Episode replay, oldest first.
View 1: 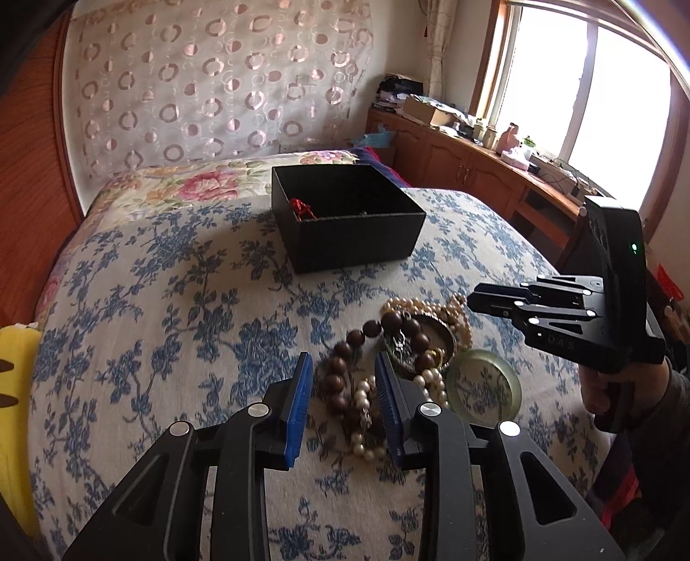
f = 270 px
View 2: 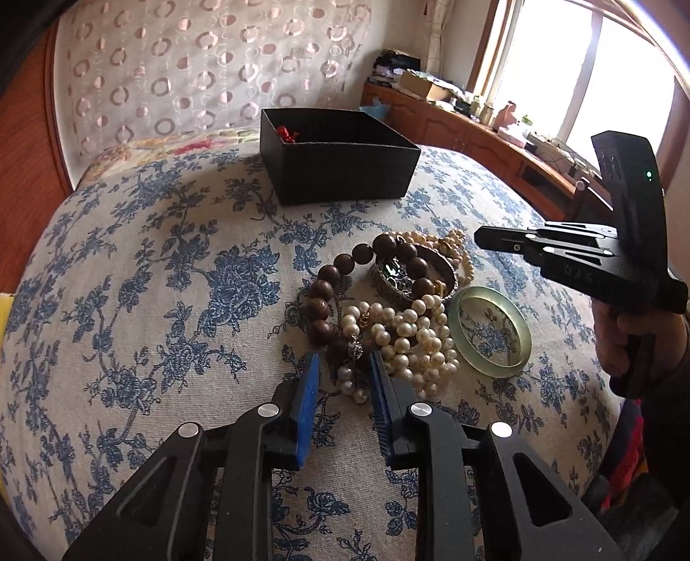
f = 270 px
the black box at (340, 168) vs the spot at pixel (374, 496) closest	spot at pixel (374, 496)
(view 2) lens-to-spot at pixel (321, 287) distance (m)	0.150
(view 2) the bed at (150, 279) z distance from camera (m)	0.142
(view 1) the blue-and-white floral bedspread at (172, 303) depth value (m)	0.193
